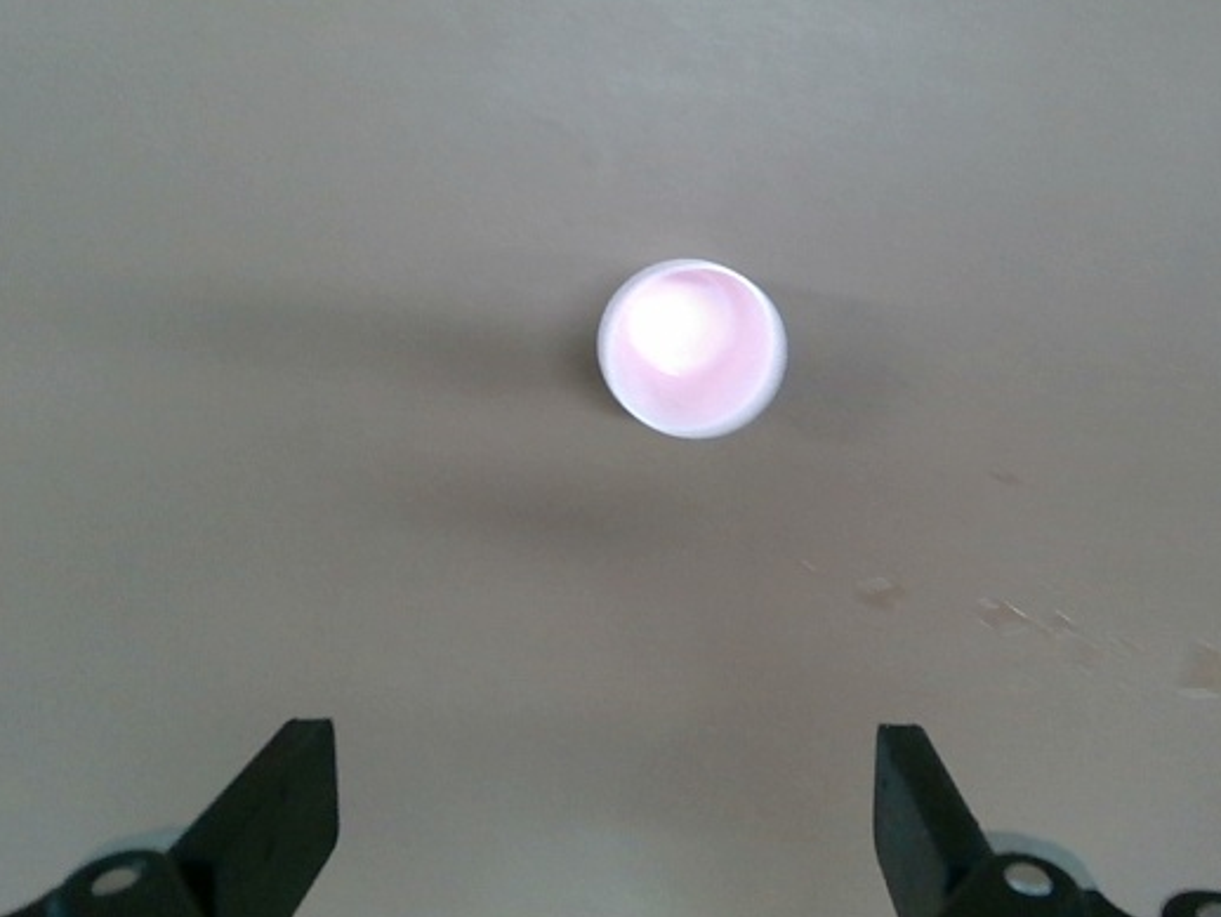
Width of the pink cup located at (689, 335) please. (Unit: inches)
3.3 inches

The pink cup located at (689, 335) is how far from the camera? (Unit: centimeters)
44.3 centimeters

